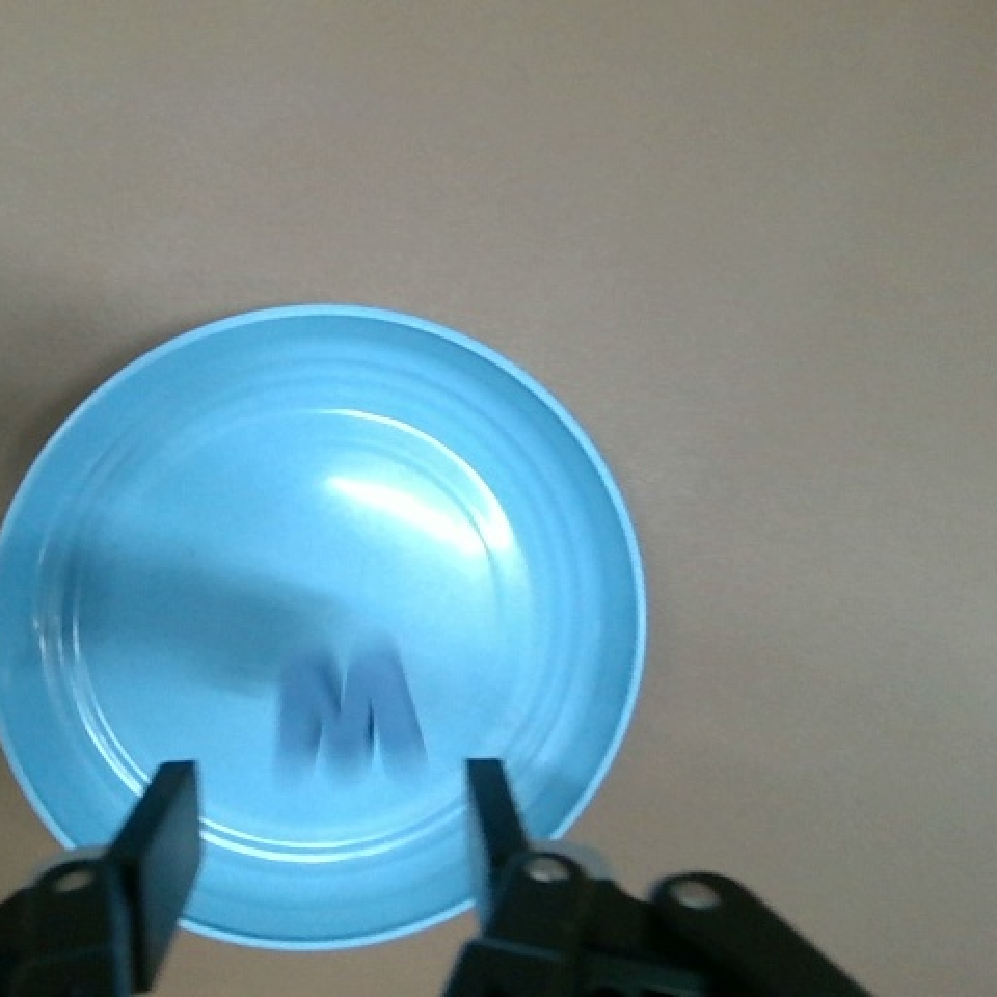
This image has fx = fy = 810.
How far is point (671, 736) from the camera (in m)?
0.283
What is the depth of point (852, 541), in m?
0.285
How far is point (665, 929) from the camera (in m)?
0.102
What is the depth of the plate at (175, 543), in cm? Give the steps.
True size ≈ 19.2 cm
Edges: (51, 441), (582, 807)
Size in pixels = √((582 - 51)² + (807 - 441)²) = 645 px
Distance from the camera = focal length × true size / size in pixels = 810 × 19.2 / 645 = 24.1 cm
